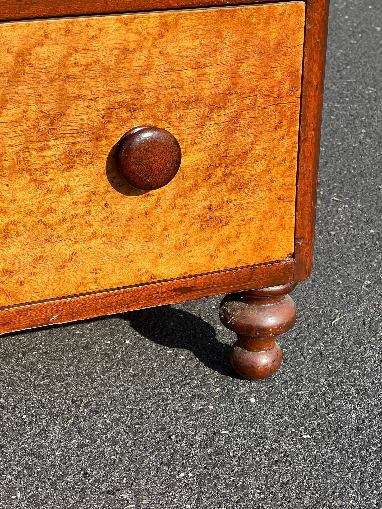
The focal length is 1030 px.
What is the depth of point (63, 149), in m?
1.003
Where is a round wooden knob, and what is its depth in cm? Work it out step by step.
Position in the image: (148, 157)
Endpoints: (116, 145), (178, 169)
Apparent size = √((178 − 116)² + (169 − 145)²) = 66 px
Physical size ≈ 6.5 cm
Distance from the camera = focal length × physical size / apparent size = 1030 × 6.5 / 66 = 101.4 cm
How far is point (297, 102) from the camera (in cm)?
106.2
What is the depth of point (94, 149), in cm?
101.3
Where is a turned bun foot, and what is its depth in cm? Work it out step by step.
Position in the image: (258, 328)
Endpoints: (249, 379), (265, 288)
Apparent size = √((265 − 249)² + (379 − 288)²) = 92 px
Physical size ≈ 10.5 cm
Distance from the camera = focal length × physical size / apparent size = 1030 × 10.5 / 92 = 117.6 cm
